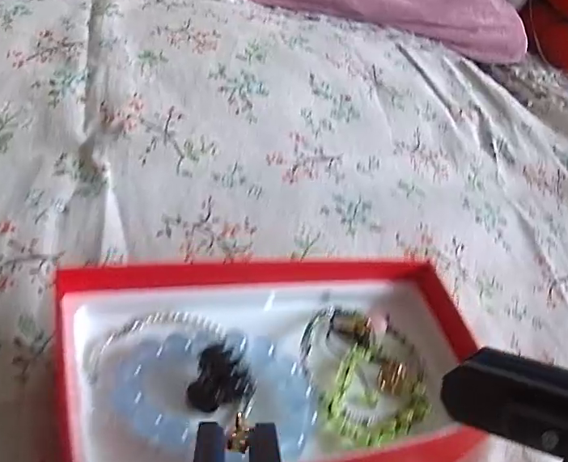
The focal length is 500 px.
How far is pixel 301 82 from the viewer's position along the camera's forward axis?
39.7cm

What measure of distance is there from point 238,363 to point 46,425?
8.5 centimetres

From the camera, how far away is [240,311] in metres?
0.21

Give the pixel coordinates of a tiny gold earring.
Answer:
[236, 434]

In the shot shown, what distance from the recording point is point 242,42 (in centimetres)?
40.6

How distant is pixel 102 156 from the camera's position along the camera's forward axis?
0.29 metres

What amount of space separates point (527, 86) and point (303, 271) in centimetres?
62.5

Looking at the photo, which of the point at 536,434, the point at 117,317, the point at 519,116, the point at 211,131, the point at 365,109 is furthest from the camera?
the point at 519,116

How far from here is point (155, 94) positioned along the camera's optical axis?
336 millimetres

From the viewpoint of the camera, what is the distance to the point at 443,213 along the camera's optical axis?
36.2 centimetres

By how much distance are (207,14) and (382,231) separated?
26.0cm

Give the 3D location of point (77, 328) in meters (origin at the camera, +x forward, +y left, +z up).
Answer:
(0.175, 0.078, -0.036)

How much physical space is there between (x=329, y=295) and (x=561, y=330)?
20.8 cm

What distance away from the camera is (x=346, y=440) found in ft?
0.59

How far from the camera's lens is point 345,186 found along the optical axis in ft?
1.15

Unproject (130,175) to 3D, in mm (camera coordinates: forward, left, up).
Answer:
(294, 93, 35)

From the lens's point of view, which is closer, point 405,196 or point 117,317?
point 117,317

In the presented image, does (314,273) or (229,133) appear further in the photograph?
(229,133)
